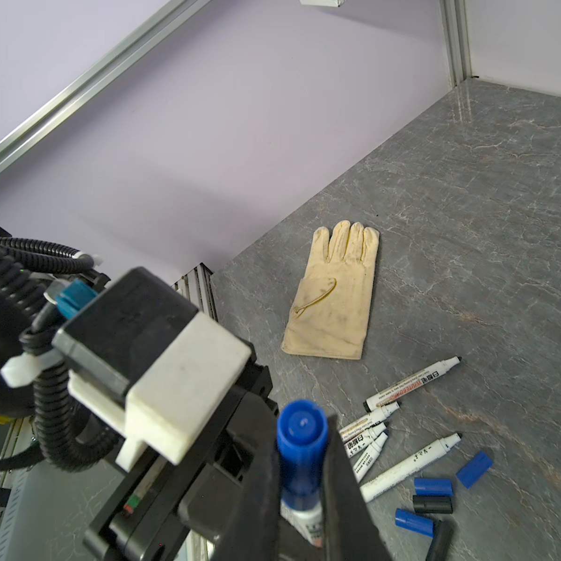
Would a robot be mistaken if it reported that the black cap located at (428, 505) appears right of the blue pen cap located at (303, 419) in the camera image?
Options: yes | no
no
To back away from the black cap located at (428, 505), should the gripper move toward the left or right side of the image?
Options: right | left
left
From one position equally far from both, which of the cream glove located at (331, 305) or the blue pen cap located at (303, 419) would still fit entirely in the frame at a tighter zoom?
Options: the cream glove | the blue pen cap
the blue pen cap
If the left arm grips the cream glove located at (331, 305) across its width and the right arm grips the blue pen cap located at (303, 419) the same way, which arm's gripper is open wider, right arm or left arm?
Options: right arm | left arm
left arm
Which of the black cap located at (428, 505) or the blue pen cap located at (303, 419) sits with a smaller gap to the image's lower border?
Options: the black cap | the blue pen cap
the black cap
